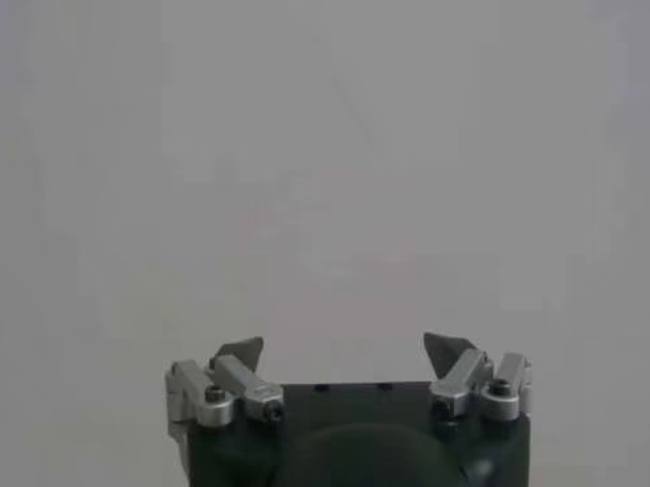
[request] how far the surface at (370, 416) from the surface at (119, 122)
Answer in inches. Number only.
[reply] 18.5
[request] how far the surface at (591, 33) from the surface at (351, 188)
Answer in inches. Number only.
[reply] 11.6
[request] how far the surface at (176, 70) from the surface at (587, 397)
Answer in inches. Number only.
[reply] 21.3
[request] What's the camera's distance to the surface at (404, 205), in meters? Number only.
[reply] 0.422
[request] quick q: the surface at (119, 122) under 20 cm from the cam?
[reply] nope
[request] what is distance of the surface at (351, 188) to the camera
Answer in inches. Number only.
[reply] 17.0
